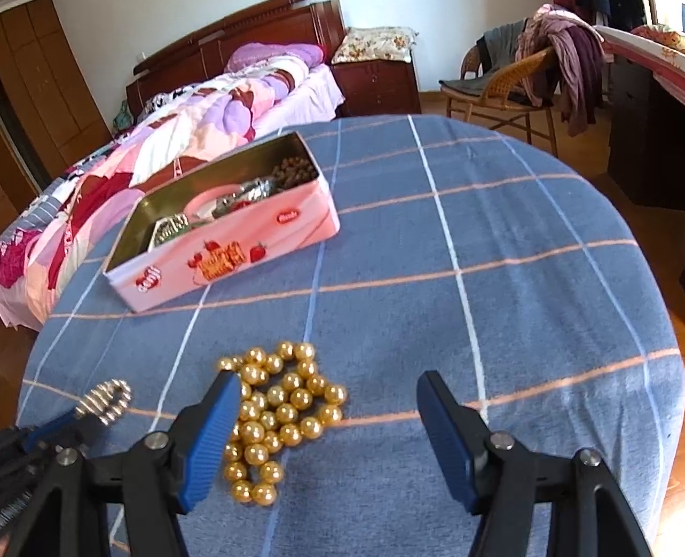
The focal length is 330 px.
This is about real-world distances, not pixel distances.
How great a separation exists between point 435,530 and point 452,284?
134 mm

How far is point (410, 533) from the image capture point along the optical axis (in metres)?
0.097

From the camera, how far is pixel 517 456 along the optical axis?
6.4 centimetres

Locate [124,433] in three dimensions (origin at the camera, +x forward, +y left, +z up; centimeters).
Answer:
(15.8, 13.9, -9.9)

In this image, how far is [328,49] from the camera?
1.821 metres

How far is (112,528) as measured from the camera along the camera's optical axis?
106 mm

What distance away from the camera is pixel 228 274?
24.5 centimetres

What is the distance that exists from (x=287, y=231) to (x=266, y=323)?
0.072 meters

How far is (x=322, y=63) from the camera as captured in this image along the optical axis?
5.986 ft

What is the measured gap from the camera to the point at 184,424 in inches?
3.05

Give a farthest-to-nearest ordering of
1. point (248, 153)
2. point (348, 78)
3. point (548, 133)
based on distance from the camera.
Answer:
point (348, 78) > point (548, 133) > point (248, 153)

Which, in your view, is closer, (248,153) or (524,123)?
(248,153)

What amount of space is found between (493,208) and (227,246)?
0.201 meters

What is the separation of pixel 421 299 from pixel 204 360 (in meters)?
0.140

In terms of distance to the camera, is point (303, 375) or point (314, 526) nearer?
point (314, 526)

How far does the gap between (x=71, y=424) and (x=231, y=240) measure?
173 mm

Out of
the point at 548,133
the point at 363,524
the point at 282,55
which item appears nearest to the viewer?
the point at 363,524

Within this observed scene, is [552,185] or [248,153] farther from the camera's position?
[248,153]

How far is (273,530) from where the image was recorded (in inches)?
4.30

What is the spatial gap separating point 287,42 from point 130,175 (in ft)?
5.631

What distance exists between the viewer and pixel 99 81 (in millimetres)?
2253

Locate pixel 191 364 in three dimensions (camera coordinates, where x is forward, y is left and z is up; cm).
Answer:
(19.1, 9.8, -5.5)

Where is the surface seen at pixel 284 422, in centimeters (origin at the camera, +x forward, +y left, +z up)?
(14.4, 2.7, -6.9)
